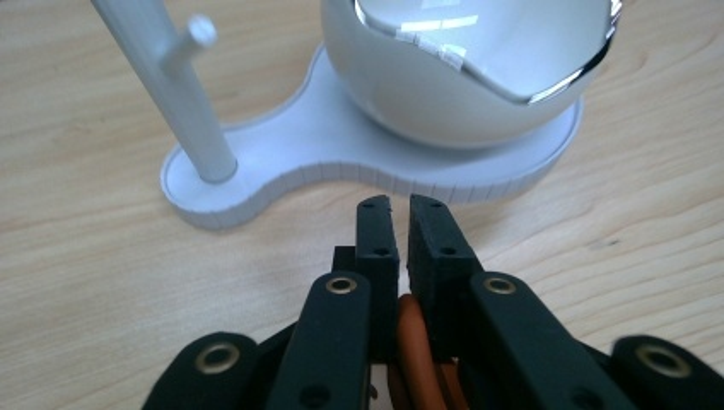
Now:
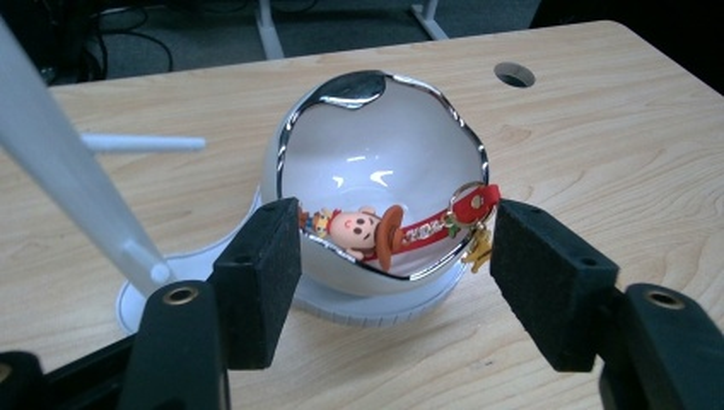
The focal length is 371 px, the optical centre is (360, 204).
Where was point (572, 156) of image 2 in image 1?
[697, 20]
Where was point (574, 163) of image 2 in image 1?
[700, 27]
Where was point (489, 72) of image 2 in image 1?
out of view
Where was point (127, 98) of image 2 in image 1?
out of view
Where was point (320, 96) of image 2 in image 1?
out of view
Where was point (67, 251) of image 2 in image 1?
[108, 134]
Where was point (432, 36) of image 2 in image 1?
out of view
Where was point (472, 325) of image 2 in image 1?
[586, 201]
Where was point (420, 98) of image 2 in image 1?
out of view
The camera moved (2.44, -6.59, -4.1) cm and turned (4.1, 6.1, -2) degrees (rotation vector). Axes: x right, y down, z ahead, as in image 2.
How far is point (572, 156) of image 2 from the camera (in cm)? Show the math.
Match in image 1: (697, 20)
Lens distortion: small
Corrected for the turn = (697, 20) rotated by (-4.1, -6.1, 2) degrees = (628, 75)
Shift in y = 75 - 156 = -81 px
Pixels from centre = 75 - 204 = -129 px
Depth = (focal length × move down - pixels from centre × move ahead) / shift = (371 × (-6.59) - (-129) × (-4.1)) / (-81) = (-2444.89 - 528.9) / (-81) = -2973.79 / (-81) = 36.7 cm
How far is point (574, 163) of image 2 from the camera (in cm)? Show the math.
Match in image 1: (700, 27)
Lens distortion: small
Corrected for the turn = (700, 27) rotated by (-4.1, -6.1, 2) degrees = (630, 82)
Shift in y = 82 - 163 = -81 px
Pixels from centre = 82 - 204 = -122 px
Depth = (focal length × move down - pixels from centre × move ahead) / shift = (371 × (-6.59) - (-122) × (-4.1)) / (-81) = (-2444.89 - 500.2) / (-81) = -2945.09 / (-81) = 36.4 cm
